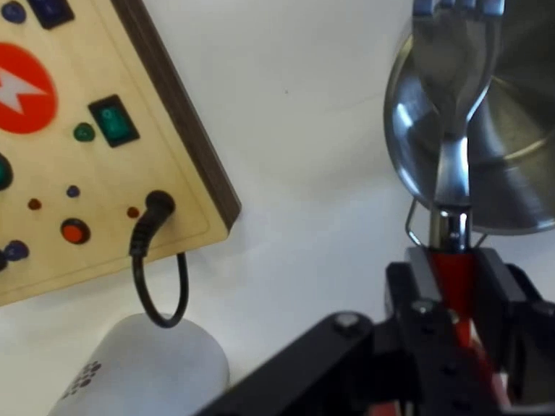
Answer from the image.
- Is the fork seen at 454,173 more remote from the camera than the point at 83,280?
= no
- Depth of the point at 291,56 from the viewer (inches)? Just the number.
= 9.9
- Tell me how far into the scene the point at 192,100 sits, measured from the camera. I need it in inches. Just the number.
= 10.7
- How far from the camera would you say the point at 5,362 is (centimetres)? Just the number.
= 37.6
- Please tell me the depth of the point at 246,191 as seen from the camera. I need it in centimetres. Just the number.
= 28.7
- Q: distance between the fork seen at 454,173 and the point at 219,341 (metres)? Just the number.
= 0.218
